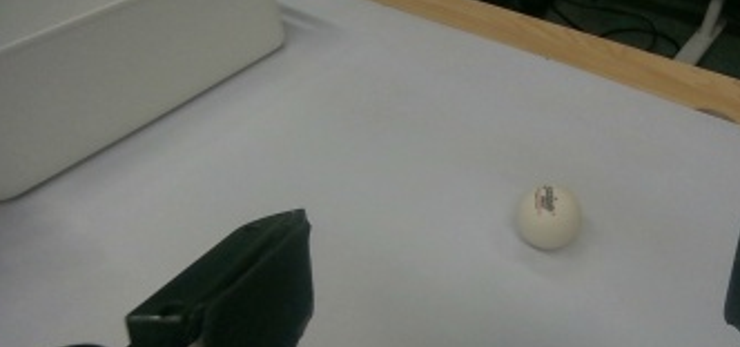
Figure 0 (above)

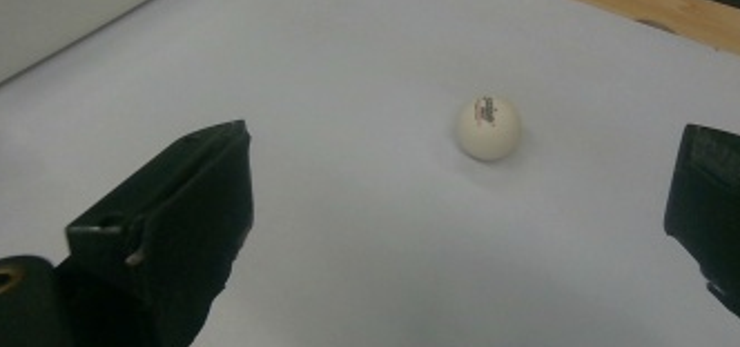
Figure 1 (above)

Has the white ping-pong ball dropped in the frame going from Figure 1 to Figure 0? yes
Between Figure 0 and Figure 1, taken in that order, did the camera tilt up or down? down
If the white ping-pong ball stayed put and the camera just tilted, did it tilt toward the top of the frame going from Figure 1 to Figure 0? yes
